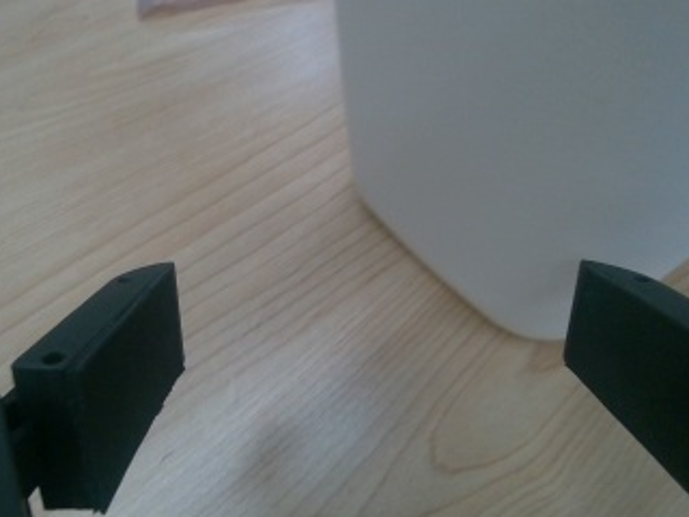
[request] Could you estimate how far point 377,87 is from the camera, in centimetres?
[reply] The camera is 13.1 cm from point 377,87.
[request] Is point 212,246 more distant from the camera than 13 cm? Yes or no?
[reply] Yes.
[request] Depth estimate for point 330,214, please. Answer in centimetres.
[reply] Close to 17.8 cm.
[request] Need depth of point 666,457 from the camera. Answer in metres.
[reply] Around 0.076 m.
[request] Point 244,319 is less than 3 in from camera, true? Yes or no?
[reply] No.
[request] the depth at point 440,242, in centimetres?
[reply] The depth is 15.2 cm.
